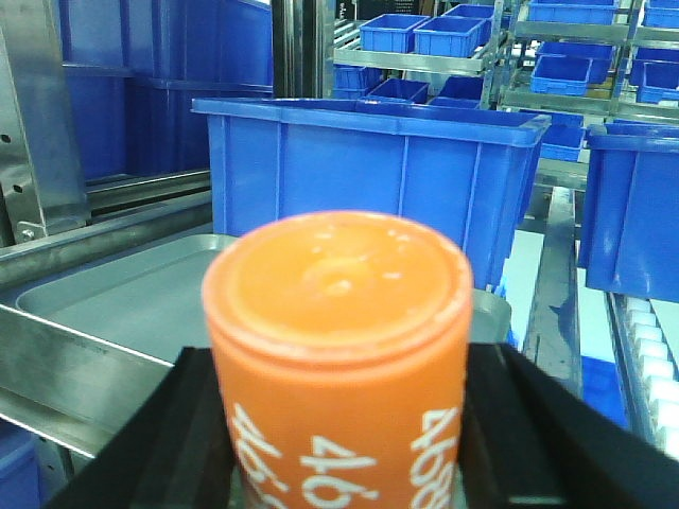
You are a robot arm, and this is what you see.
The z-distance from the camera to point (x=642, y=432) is 39 cm.
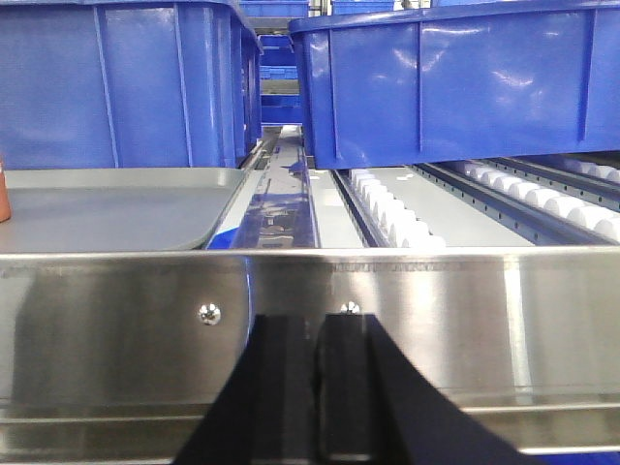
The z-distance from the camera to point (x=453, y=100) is 56 cm.
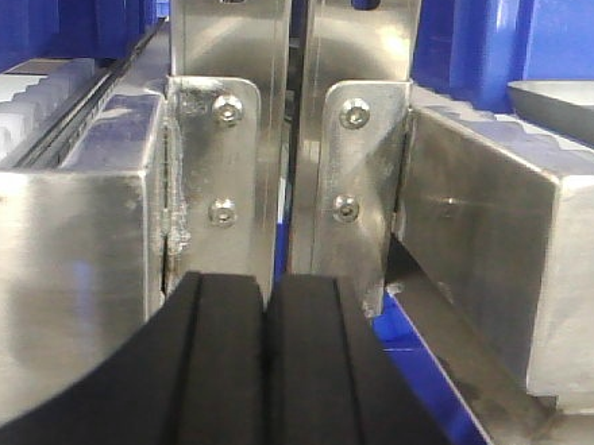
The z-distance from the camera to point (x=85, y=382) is 8 cm.
